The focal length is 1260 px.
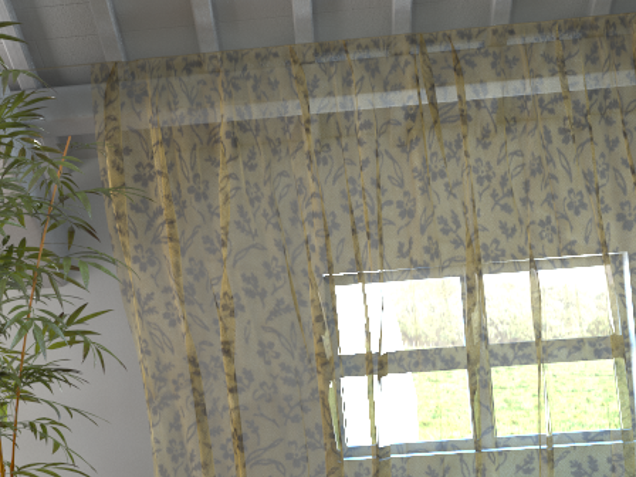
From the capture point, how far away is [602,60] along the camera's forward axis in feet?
34.8

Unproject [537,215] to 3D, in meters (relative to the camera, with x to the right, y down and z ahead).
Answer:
(1.89, -0.20, 11.14)

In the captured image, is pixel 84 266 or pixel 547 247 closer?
pixel 84 266

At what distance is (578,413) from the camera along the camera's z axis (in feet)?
35.5

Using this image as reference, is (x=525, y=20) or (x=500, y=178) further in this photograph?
(x=500, y=178)

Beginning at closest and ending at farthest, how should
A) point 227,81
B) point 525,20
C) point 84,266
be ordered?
point 84,266 < point 525,20 < point 227,81

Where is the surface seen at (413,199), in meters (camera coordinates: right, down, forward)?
(0.81, -0.33, 10.93)

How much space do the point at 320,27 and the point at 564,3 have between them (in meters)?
1.06

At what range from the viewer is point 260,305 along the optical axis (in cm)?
1162

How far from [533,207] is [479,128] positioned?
843mm

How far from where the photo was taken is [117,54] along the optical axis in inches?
221

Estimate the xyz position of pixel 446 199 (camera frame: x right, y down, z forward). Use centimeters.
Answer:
(114, -34, 1147)

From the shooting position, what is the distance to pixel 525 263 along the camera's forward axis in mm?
11251

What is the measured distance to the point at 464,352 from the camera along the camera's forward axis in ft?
36.8

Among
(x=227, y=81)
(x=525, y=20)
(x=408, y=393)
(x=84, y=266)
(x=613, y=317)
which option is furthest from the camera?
(x=613, y=317)

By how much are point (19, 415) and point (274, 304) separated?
17.8 feet

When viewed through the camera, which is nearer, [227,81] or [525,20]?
[525,20]

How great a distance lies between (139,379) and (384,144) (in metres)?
5.82

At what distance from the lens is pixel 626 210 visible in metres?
11.1

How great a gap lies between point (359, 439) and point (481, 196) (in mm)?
2421

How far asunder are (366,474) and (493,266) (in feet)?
7.17

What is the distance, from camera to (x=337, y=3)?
5.55 meters

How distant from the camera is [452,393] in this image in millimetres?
10944
